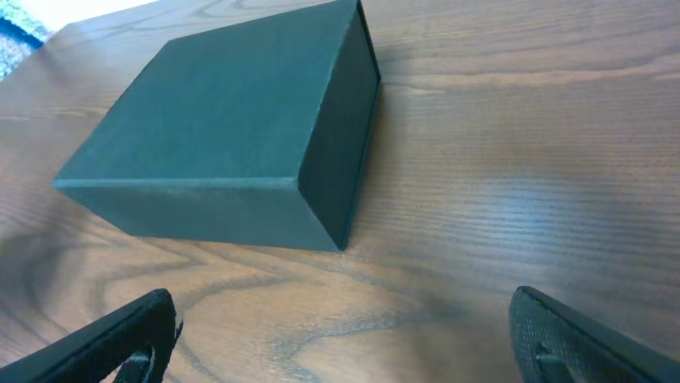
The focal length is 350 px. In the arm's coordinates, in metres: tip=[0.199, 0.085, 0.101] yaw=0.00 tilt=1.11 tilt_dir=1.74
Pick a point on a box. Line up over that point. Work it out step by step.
Box: at (218, 159)
Going straight down, the gripper lands at: (409, 381)
Offset right in the image ≈ -0.084 m
Offset up in the image ≈ 0.107 m
Image right, in the arm's axes = (cos(yaw), sin(yaw)) = (cos(0.00), sin(0.00)) = (1.000, 0.000)
Image up, in the arm's axes = (-sin(yaw), cos(yaw)) = (0.000, 1.000)
Move = offset right × image right + offset up × image up = -0.084 × (1.000, 0.000) + 0.107 × (0.000, 1.000) = (-0.084, 0.107) m
Target = tip + move = (0.199, 0.085) + (-0.084, 0.107) = (0.115, 0.192) m
Length of the move = √((-0.084)² + 0.107²) = 0.136 m
Already lined up (within 0.02 m)? 0.136 ≥ 0.02, so no
